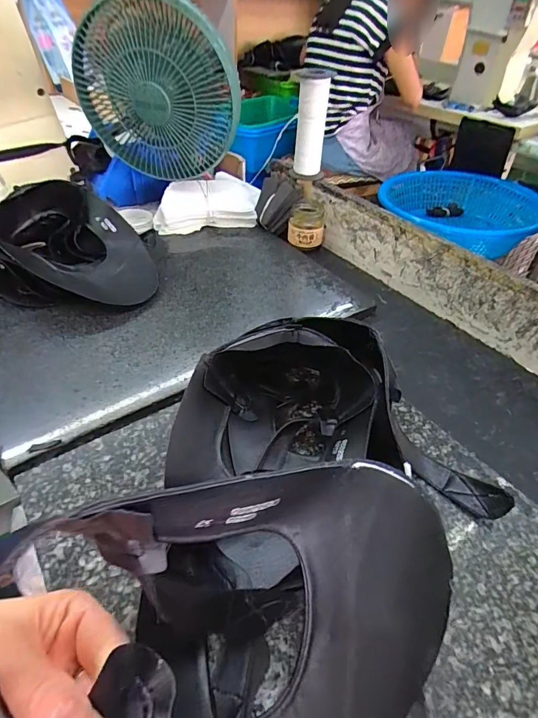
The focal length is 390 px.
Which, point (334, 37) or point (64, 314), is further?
point (334, 37)

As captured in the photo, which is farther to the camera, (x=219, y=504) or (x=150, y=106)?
(x=150, y=106)

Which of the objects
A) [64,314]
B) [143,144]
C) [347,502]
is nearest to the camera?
[347,502]

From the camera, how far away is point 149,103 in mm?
569

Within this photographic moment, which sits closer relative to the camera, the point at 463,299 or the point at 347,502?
the point at 347,502

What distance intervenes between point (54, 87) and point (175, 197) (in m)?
1.582

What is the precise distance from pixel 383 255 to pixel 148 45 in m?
0.444

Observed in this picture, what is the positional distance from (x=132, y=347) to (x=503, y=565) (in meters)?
0.417

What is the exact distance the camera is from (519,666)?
252mm

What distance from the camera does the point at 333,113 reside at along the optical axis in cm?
145.3

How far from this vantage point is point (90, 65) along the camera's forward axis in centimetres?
61.3

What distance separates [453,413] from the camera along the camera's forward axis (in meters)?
0.430

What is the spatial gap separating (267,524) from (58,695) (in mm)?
107

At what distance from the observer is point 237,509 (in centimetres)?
15.5

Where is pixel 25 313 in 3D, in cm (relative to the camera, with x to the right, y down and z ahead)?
(-31.8, -6.0, 51.5)

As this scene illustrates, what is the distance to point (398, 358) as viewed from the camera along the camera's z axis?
48.5 cm

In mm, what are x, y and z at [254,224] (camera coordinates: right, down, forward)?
(-26, -245, 720)

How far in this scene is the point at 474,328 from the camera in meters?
0.533

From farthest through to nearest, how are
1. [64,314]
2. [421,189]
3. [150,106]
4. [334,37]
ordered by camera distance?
[421,189], [334,37], [150,106], [64,314]

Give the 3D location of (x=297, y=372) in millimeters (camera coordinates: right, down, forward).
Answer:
(32, 16, 444)

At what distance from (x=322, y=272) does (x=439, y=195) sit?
125.9cm

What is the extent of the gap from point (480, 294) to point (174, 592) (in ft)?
1.602

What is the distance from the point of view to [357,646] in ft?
0.625
